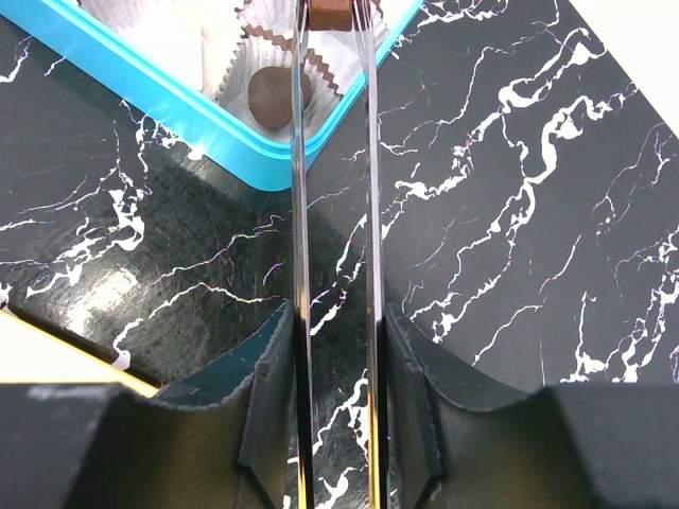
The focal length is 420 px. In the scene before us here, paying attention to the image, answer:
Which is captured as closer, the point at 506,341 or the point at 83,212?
the point at 83,212

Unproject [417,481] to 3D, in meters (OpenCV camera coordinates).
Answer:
(0.014, 0.042, 0.078)

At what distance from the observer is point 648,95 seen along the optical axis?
1.034 ft

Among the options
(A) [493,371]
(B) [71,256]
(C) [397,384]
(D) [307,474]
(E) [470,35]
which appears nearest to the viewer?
(C) [397,384]

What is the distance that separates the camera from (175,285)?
8.20 inches

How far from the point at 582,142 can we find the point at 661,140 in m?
0.08

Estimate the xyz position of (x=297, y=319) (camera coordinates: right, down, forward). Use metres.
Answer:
(-0.014, 0.019, 0.129)

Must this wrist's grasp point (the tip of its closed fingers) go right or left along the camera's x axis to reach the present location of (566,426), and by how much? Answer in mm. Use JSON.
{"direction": "right", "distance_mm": 19}

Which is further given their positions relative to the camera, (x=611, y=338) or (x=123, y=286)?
(x=611, y=338)

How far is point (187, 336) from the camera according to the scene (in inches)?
8.14

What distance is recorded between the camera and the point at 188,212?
0.702ft

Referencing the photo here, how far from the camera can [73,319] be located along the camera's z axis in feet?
0.64

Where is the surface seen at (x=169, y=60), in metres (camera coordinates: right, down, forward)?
(-0.086, -0.098, 0.203)

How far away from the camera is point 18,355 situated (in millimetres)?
184

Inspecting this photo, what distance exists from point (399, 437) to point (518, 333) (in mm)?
186

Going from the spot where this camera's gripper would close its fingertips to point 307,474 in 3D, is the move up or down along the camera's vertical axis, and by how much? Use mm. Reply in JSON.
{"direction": "down", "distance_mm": 46}

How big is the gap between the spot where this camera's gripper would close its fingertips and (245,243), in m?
0.09

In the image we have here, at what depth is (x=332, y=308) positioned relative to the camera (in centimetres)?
22.9

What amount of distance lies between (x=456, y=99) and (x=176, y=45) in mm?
168

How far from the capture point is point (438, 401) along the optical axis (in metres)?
0.07

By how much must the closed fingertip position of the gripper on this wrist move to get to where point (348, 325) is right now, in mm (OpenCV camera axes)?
(4, 17, 81)

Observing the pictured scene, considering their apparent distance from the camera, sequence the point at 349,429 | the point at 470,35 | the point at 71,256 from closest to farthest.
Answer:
1. the point at 71,256
2. the point at 349,429
3. the point at 470,35

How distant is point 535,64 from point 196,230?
0.25 m

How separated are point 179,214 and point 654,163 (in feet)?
1.10

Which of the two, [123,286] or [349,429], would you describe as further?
[349,429]

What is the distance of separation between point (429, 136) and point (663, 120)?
0.670 feet

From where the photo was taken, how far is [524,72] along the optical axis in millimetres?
285
